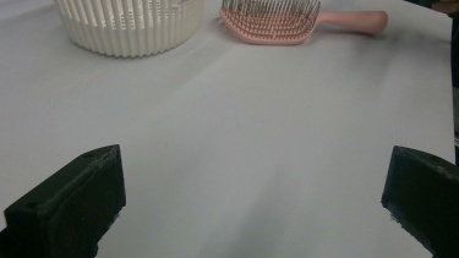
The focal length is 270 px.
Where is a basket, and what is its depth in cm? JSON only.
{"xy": [124, 23], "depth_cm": 22.4}
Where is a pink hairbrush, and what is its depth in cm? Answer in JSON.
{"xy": [267, 21], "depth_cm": 32.1}
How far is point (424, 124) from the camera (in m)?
0.254
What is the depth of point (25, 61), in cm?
23.3
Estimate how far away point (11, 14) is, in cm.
27.7
